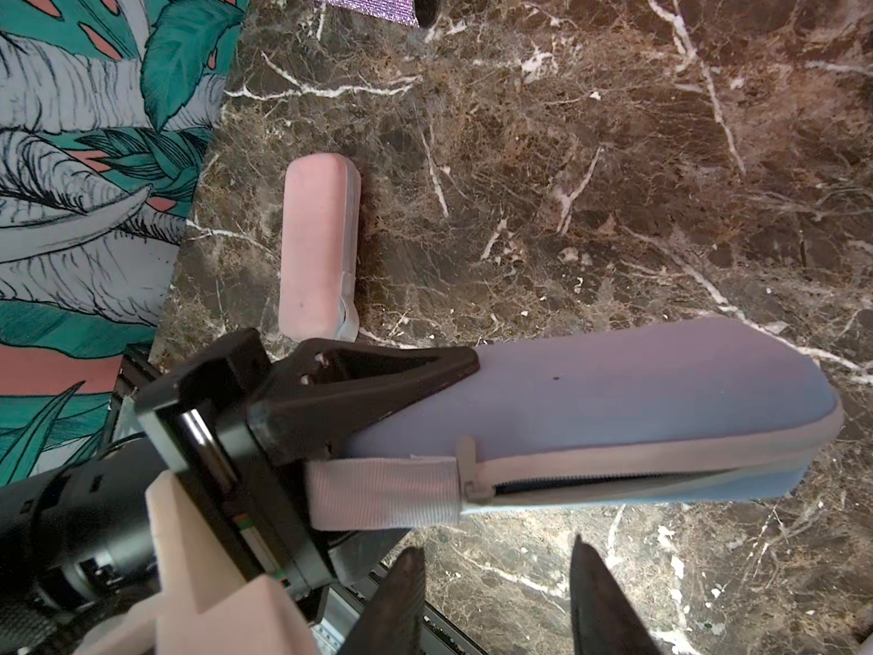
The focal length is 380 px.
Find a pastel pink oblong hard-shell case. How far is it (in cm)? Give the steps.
Pixel: (317, 312)
Endpoints: (282, 246), (356, 247)
Size in the image = √((356 − 282)² + (247 − 246)²) = 74 px
Physical size ≈ 7.4 cm
Depth = focal length × physical size ÷ size in the image = 380 × 7.4 ÷ 74 = 38.0 cm
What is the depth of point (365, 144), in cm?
39.9
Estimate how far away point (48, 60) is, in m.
0.379
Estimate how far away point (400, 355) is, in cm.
16.4
